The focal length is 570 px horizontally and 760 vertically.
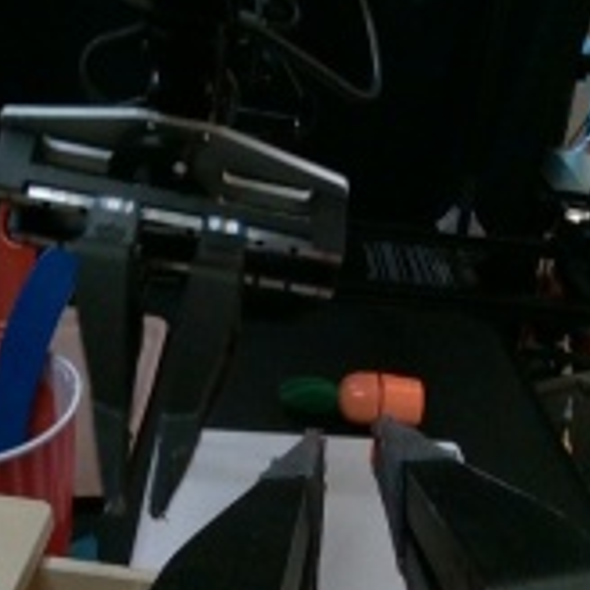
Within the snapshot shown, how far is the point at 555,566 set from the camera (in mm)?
73

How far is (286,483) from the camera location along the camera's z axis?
0.360 ft

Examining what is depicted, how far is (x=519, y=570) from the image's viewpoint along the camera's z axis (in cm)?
7.3

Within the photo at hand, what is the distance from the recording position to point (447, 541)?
0.086 meters

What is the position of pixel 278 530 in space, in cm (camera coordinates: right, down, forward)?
(-0.3, 3.0, 9.2)

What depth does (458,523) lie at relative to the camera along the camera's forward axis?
8.8cm

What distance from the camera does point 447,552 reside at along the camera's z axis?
3.40 inches

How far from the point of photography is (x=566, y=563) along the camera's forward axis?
2.89 inches

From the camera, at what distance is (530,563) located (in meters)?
0.074

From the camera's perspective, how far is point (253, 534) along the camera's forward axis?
0.299 feet
